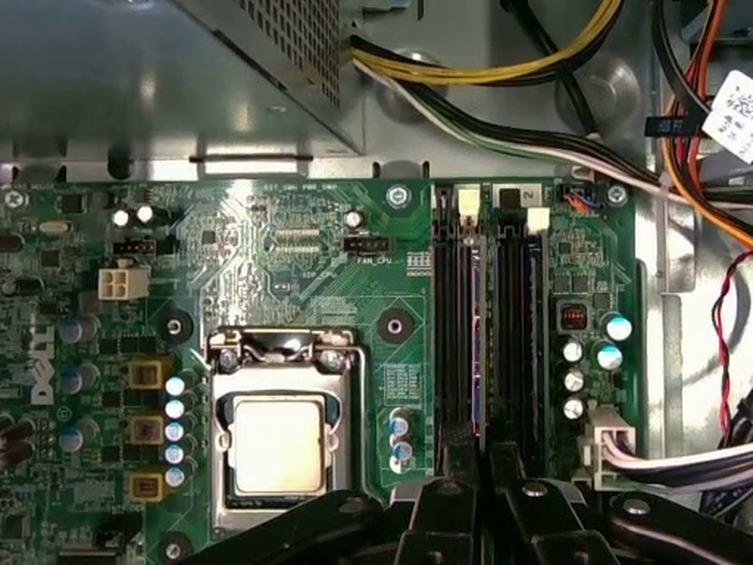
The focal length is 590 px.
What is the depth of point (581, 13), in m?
0.20
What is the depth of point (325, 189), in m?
0.20
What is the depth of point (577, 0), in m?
0.20
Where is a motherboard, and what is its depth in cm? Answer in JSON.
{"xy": [271, 244], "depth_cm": 19.6}
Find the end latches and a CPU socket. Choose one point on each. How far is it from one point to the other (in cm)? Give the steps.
End latches: pixel (468, 202), depth ≈ 18.0 cm
CPU socket: pixel (277, 443), depth ≈ 18.7 cm
Offset across the image ≈ 9.9 cm
Depth offset = 18.7 − 18.0 = 0.7 cm
Straight-line distance = √(offset across the image² + depth offset²) = √(9.9² + 0.7²) = 9.9 cm
